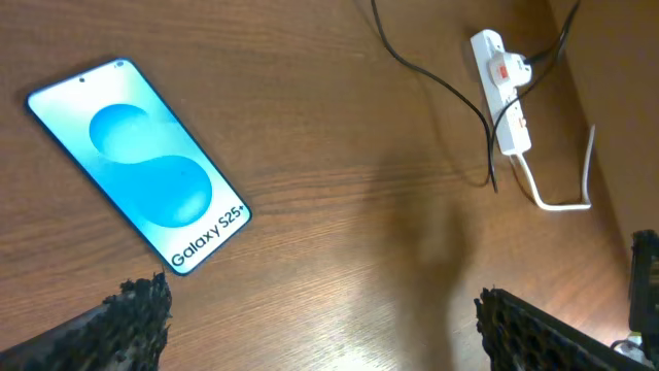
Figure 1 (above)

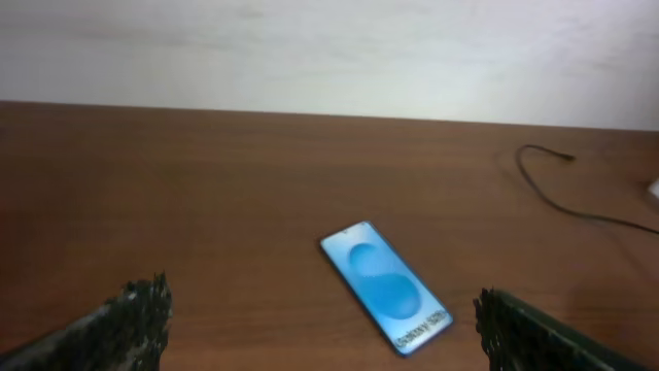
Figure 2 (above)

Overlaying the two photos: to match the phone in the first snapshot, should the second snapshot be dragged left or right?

Left

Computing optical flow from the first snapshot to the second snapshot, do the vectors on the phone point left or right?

Right

